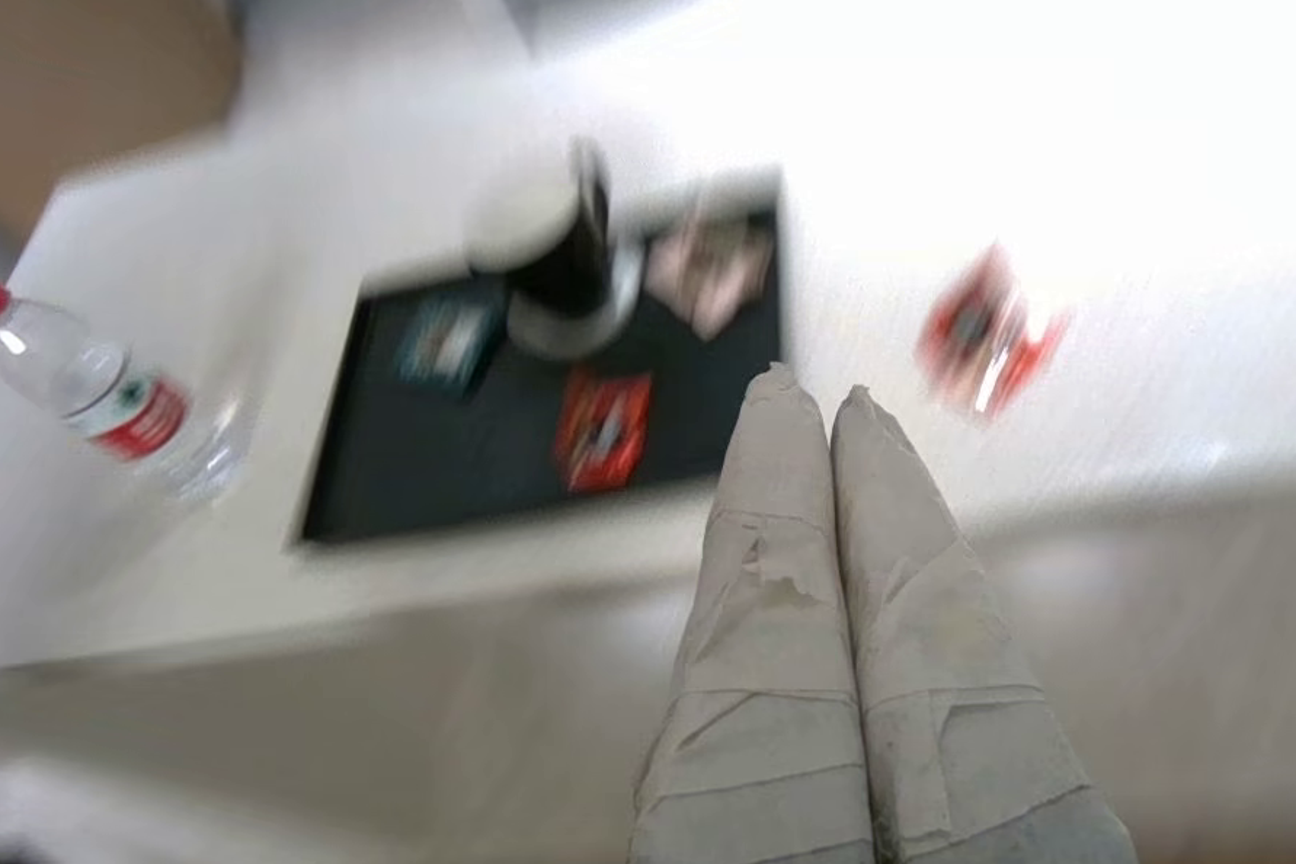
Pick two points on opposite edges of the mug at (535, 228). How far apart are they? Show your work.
True size ~ 9.0 cm
Edges: (470, 228), (608, 228)
Size in the image = 608 - 470 = 138 px
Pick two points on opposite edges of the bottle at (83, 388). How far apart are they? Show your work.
True size ~ 6.2 cm
Edges: (62, 420), (115, 343)
Size in the image = sqrt((115 - 62)**2 + (420 - 343)**2) = 93 px
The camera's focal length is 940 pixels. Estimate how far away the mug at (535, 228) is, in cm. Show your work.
Depth = focal length * true size / size in the image = 940 * 9.0 / 138 = 61.3 cm
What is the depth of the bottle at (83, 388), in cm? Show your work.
Depth = focal length * true size / size in the image = 940 * 6.2 / 93 = 62.7 cm
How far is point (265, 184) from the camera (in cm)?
93.1
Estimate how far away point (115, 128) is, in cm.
220.0
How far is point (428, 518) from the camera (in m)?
0.63
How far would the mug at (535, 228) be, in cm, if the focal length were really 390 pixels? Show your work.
Depth = focal length * true size / size in the image = 390 * 9.0 / 138 = 25.4 cm
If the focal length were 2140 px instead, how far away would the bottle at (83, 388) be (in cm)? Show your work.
Depth = focal length * true size / size in the image = 2140 * 6.2 / 93 = 142.7 cm
